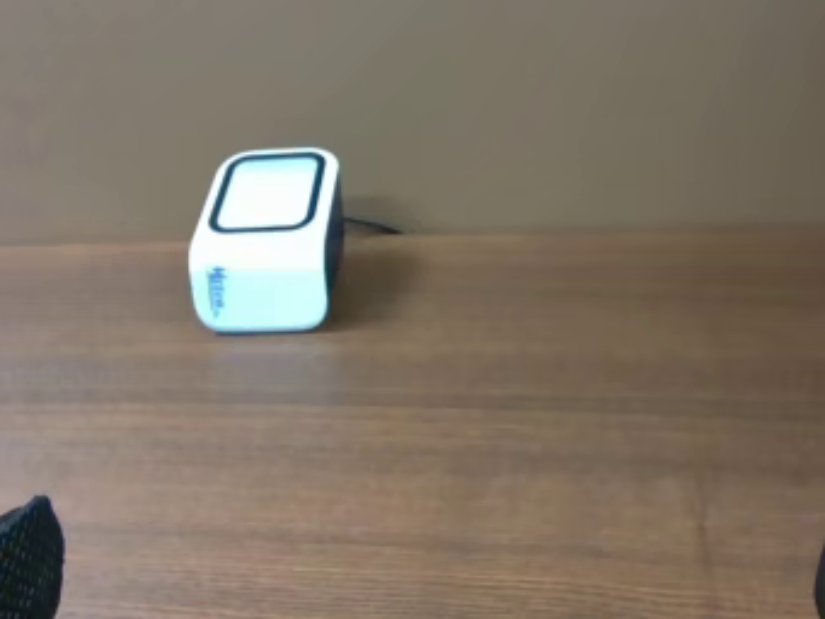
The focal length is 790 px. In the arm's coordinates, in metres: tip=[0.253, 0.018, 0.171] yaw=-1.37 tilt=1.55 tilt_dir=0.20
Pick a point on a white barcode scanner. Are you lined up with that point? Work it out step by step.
White barcode scanner: pixel (267, 245)
Spot straight below the gripper: below the picture
Offset right in the picture ≈ -0.118 m
Offset up in the picture ≈ 0.381 m
Picture right, in the arm's axes = (cos(yaw), sin(yaw)) = (cos(-1.37), sin(-1.37)) = (0.199, -0.980)
Picture up, in the arm's axes = (-sin(yaw), cos(yaw)) = (0.980, 0.199)
Move = offset right · picture right + offset up · picture up = -0.118 · (0.199, -0.980) + 0.381 · (0.980, 0.199) = (0.350, 0.191) m
New position = tip + move = (0.253, 0.018) + (0.350, 0.191) = (0.603, 0.209) m
Distance to move = √(0.350² + 0.191²) = 0.399 m
Lined up (within 0.02 m)? 0.399 ≥ 0.02, so no
